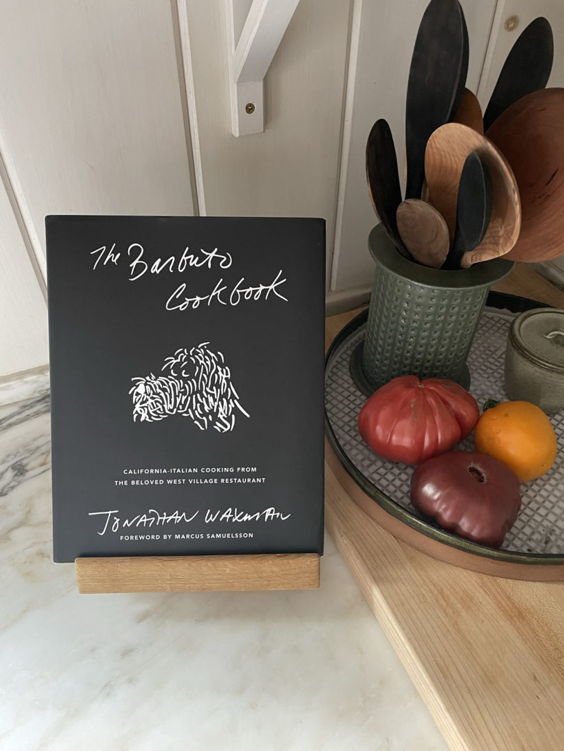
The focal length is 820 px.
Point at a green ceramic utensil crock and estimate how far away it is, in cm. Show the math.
Location: (422, 316)
Edge pixels: (372, 389), (494, 259)
Size in pixels = √((494 - 372)² + (389 - 259)²) = 178 px
Physical size ≈ 16.2 cm
Depth = focal length × physical size / size in pixels = 820 × 16.2 / 178 = 74.6 cm
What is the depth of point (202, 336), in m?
0.627
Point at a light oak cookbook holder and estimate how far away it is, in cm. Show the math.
Location: (198, 573)
Edge pixels: (76, 575), (318, 571)
Size in pixels = √((318 - 76)² + (575 - 571)²) = 242 px
Physical size ≈ 19.4 cm
Depth = focal length × physical size / size in pixels = 820 × 19.4 / 242 = 65.7 cm
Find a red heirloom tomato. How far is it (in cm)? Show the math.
Location: (417, 418)
Edge pixels: (358, 430), (478, 407)
Size in pixels = √((478 - 358)² + (430 - 407)²) = 122 px
Physical size ≈ 10.6 cm
Depth = focal length × physical size / size in pixels = 820 × 10.6 / 122 = 71.2 cm
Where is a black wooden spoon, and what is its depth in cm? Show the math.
Location: (384, 179)
Edge pixels: (377, 121), (402, 254)
Size in pixels = √((402 - 377)² + (254 - 121)²) = 135 px
Physical size ≈ 11.5 cm
Depth = focal length × physical size / size in pixels = 820 × 11.5 / 135 = 69.9 cm
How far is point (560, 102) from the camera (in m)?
0.661
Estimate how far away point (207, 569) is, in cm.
65.9
